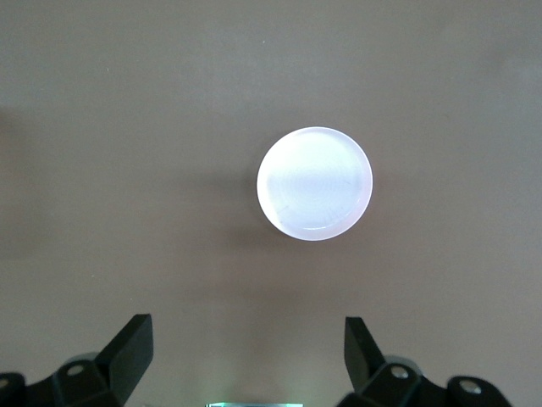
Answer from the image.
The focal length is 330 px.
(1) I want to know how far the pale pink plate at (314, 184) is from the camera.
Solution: 54.2 centimetres
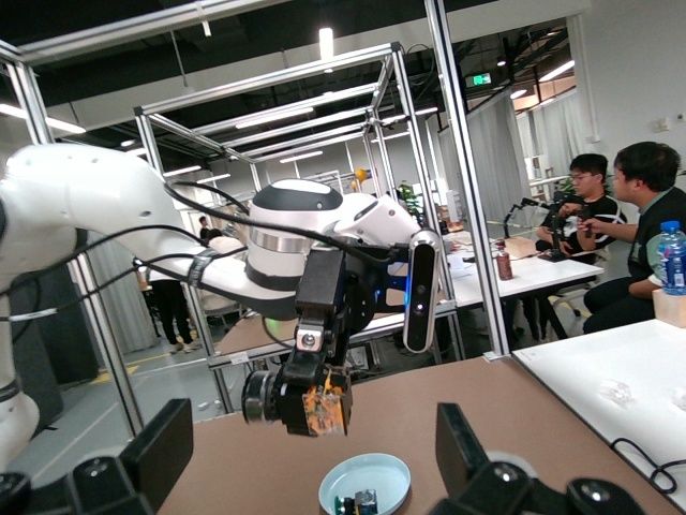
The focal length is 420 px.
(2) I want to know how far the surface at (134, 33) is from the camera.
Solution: 112.6 centimetres
